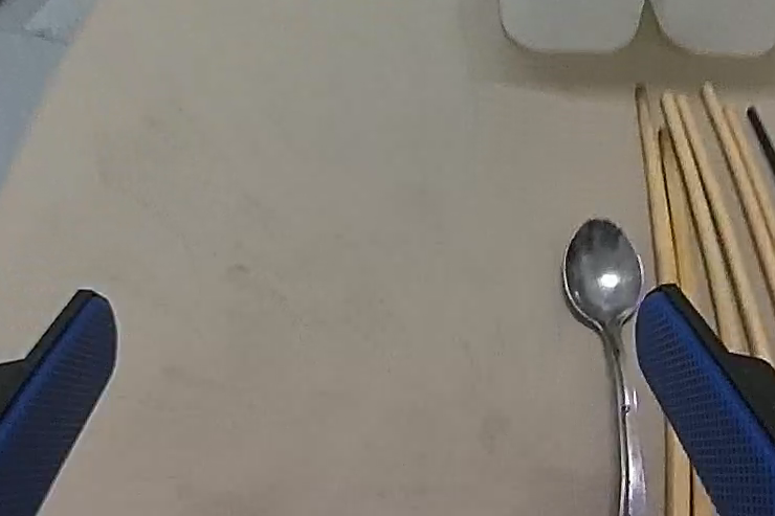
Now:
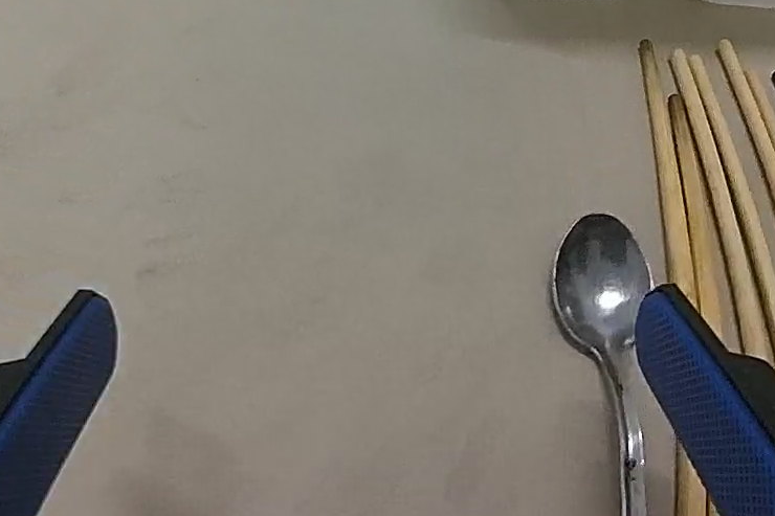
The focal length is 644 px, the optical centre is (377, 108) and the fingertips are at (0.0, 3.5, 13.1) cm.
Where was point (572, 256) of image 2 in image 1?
[579, 246]
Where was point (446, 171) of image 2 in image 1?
[476, 192]
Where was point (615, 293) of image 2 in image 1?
[614, 275]
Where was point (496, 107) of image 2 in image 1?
[517, 140]
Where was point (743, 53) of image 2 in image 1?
[722, 93]
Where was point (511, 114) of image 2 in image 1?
[529, 146]
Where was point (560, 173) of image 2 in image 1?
[568, 193]
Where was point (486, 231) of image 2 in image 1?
[509, 240]
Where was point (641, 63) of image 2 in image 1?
[636, 103]
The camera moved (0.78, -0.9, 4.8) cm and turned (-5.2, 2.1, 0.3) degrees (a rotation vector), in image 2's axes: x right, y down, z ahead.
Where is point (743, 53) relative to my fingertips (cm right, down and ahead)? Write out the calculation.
In image 1: (722, 93)
Lens distortion: large, but it mostly cancels out here
With the camera's turn undone = (722, 93) rotated by (5.2, -2.1, -0.3) degrees = (694, 33)
Disparity in x = 694 − 743 = -49 px
Pixels from centre = 694 − 377 = 317 px
Depth = (focal length × move right − pixels from centre × move ahead) / disparity = (644 × 0.78 − 317 × 4.8) / (-49) = (502.32 − 1521.6) / (-49) = -1019.28 / (-49) = 20.8 cm
Right of the camera ≈ 13.4 cm
Down from the camera ≈ -2.0 cm
Offset = (right, down, depth) − fingertips = (13.4, -2.0, 20.8) − (0.0, 3.5, 13.1) = (13.4, -5.5, 7.7) cm
If I closed now, would that point be between the fingertips? no
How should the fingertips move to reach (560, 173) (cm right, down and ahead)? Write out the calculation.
In image 1: (568, 193)
Lens distortion: small
With the camera's turn undone = (568, 193) rotated by (5.2, -2.1, -0.3) degrees = (541, 133)
Disparity in y = 133 − 173 = -40 px
Pixels from centre = 133 − 108 = 25 px
Depth = (focal length × move down − pixels from centre × move ahead) / disparity = (644 × (-0.9) − 25 × 4.8) / (-40) = (-579.6 − 120) / (-40) = -699.6 / (-40) = 17.5 cm
Right of the camera = (x − centre x) × depth / focal length = (560 − 377) × 17.5 / 644 = 5.0 cm
Down from the camera = (y − centre y) × depth / focal length = (173 − 108) × 17.5 / 644 = 1.8 cm
Offset = (right, down, depth) − fingertips = (5.0, 1.8, 17.5) − (0.0, 3.5, 13.1) = (5.0, -1.7, 4.4) cm
If I closed now, would that point be between the fingertips? no
